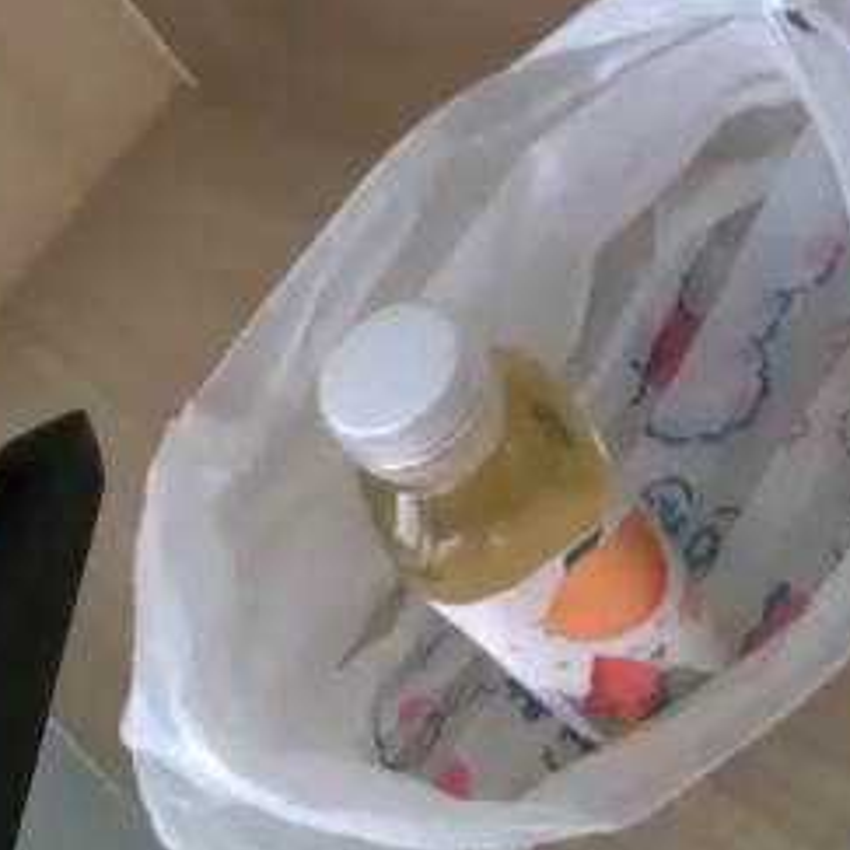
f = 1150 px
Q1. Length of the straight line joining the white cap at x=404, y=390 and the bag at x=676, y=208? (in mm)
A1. 258 millimeters

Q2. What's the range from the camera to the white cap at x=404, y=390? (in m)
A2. 0.248 meters

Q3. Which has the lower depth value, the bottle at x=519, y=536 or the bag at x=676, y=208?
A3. the bottle

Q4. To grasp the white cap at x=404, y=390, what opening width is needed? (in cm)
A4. 3.6 centimeters

